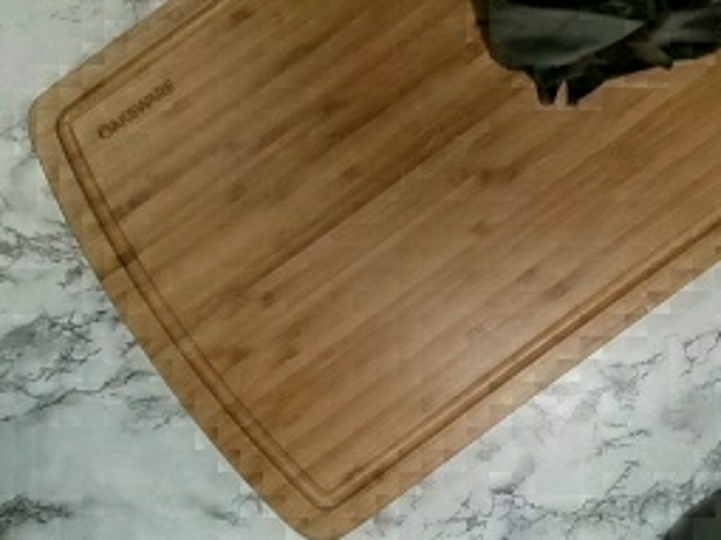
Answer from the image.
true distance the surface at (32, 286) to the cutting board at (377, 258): 0.189 meters
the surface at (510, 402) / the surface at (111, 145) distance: 0.255 meters
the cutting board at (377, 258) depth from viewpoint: 0.464 meters
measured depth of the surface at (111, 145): 0.484 meters
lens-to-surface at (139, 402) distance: 0.479 meters
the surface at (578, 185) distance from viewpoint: 0.457 meters
